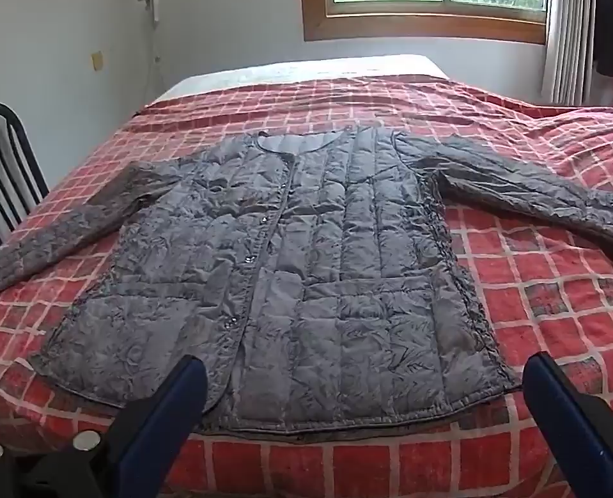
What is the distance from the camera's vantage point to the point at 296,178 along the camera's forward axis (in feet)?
1.905

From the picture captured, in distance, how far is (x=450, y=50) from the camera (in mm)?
1986

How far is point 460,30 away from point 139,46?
189.5 cm

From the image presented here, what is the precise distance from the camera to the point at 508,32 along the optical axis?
1886 millimetres

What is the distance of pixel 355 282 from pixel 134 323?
223mm

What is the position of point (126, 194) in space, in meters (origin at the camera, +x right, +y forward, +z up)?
(-0.313, 0.621, 0.092)

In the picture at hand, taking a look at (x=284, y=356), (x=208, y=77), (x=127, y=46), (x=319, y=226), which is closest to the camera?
(x=284, y=356)

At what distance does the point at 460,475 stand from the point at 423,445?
4.0 centimetres

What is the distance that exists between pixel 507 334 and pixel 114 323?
38.1 cm

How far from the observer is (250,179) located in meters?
0.597

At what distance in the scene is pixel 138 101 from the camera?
2.046 m

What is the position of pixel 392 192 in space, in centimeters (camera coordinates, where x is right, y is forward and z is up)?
(11.0, 49.7, 7.4)

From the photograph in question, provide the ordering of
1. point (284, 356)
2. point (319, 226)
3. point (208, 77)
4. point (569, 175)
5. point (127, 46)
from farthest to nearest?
point (127, 46)
point (208, 77)
point (569, 175)
point (319, 226)
point (284, 356)

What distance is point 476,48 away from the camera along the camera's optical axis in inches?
76.85

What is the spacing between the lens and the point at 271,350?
1.035 feet

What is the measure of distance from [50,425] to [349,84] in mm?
1055

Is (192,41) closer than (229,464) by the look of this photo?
No

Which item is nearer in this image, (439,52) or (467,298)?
(467,298)

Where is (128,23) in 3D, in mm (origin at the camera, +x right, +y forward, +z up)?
(-1068, 1813, 1259)

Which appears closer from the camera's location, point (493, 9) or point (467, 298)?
point (467, 298)

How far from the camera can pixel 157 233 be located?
500 mm

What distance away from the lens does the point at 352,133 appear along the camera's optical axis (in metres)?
0.703

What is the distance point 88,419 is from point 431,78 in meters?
1.109
